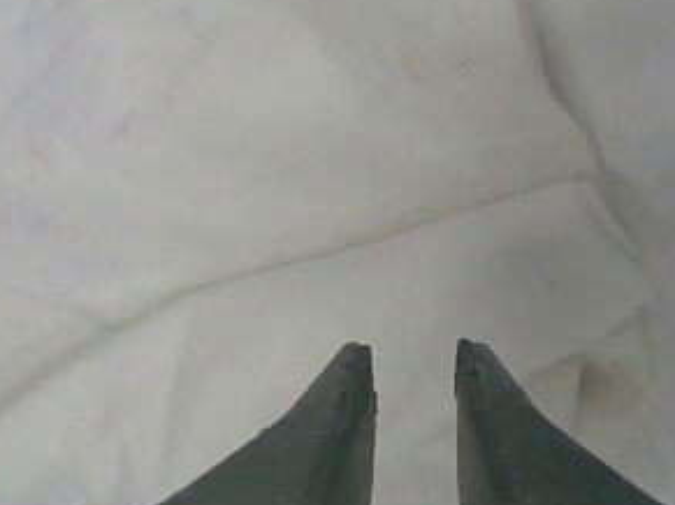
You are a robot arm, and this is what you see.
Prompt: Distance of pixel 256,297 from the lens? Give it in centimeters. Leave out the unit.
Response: 25.3

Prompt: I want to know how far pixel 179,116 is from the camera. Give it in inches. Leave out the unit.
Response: 10.2

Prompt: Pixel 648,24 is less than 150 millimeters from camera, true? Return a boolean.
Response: False

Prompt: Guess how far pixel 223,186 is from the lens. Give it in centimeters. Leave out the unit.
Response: 25.5

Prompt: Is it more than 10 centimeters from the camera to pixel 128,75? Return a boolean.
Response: True

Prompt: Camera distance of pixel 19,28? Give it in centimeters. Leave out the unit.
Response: 28.3

